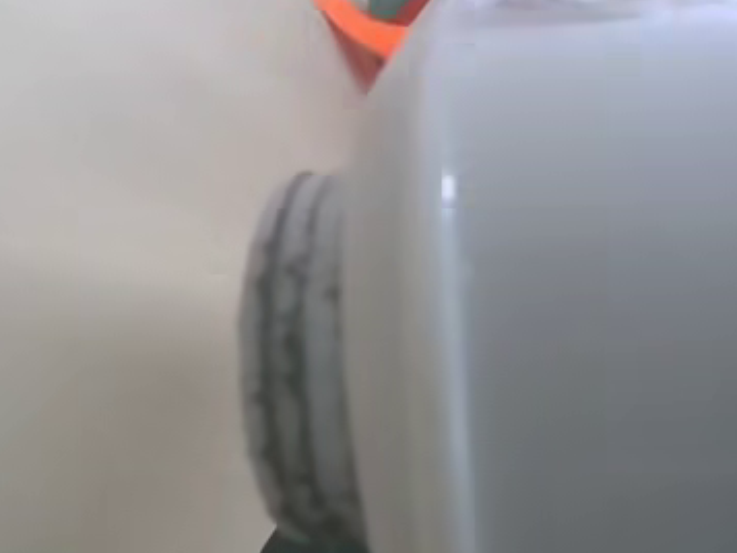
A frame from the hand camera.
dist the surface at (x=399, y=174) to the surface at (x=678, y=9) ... 3 centimeters
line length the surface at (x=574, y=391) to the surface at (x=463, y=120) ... 2 centimeters
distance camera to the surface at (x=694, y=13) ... 6 centimeters
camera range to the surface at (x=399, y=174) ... 5 centimeters
